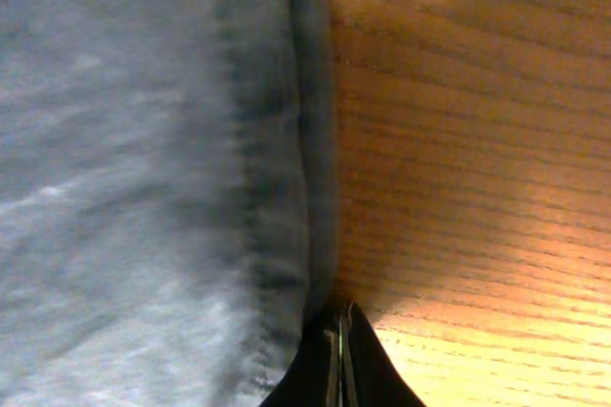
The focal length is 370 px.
<question>Determine the displacement, expressed in the gripper frame, that brings the fingertips to the navy garment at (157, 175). Report lengths in m.</question>
<answer>left by 0.039 meters, up by 0.043 meters and forward by 0.003 meters</answer>
